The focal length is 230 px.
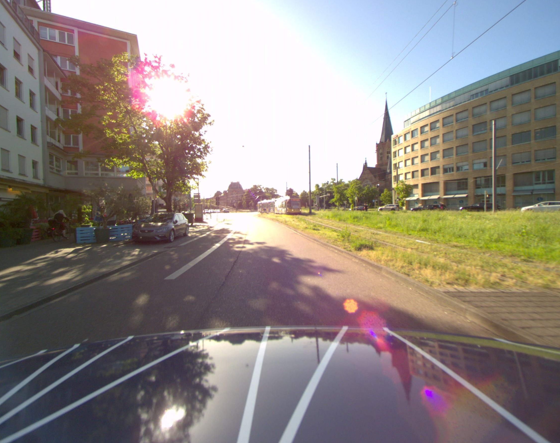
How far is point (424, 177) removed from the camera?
5764 cm

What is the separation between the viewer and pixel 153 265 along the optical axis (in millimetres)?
6942

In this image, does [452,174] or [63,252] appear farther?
[452,174]

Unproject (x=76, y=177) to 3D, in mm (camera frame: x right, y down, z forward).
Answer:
(-22672, -4942, 24010)

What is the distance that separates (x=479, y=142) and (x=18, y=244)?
6560 centimetres

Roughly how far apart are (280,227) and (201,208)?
637 inches

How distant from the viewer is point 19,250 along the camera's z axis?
9629 mm

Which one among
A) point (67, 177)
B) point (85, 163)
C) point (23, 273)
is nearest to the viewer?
point (23, 273)

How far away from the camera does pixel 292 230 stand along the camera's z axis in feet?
47.9

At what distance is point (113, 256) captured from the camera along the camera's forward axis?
7.97 meters

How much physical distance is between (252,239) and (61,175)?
25.3 metres

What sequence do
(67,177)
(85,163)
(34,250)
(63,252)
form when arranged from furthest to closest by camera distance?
1. (85,163)
2. (67,177)
3. (34,250)
4. (63,252)

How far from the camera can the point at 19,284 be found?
5321mm

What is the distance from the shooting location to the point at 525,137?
137 ft

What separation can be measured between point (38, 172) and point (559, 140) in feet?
228

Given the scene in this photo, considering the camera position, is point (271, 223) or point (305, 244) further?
point (271, 223)

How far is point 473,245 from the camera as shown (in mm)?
8077

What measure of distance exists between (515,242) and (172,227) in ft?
45.5

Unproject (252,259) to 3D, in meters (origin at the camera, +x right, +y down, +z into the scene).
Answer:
(-0.91, 1.23, 7.39)

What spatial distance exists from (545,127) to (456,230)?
160ft

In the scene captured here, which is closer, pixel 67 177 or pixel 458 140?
pixel 67 177

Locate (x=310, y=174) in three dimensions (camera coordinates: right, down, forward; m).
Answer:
(4.82, -7.75, 37.31)

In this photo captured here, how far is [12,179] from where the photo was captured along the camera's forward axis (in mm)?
15440
